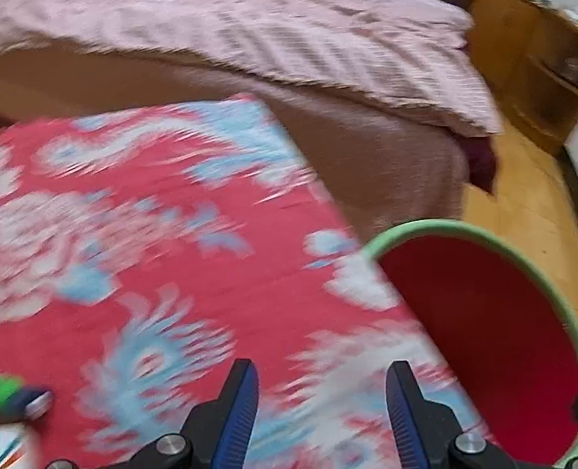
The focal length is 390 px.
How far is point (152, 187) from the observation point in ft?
0.908

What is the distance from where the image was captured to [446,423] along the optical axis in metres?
0.080

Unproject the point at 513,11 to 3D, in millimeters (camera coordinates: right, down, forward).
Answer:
(1449, -1566, 2026)

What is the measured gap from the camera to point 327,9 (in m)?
1.002

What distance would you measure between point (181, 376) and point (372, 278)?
0.135 m

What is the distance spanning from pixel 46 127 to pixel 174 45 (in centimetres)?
49.2

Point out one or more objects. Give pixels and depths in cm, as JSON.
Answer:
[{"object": "bed", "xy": [228, 18], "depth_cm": 74.6}]

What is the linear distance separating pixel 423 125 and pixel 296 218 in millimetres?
479

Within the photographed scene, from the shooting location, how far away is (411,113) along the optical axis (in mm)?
647

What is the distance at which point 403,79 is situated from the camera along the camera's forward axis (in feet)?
2.124

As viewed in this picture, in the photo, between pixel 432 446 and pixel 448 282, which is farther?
pixel 448 282

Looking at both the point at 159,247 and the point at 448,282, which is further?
the point at 448,282

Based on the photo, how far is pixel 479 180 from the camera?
729 millimetres

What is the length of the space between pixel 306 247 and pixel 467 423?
5.93 inches

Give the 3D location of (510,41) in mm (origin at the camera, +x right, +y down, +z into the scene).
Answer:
(1449, -1356, 2126)

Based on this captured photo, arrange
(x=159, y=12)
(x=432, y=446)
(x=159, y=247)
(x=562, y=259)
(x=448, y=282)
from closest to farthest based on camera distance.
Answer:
(x=432, y=446), (x=159, y=247), (x=448, y=282), (x=159, y=12), (x=562, y=259)

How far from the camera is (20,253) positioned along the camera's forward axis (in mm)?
213

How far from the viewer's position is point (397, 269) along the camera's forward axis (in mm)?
342
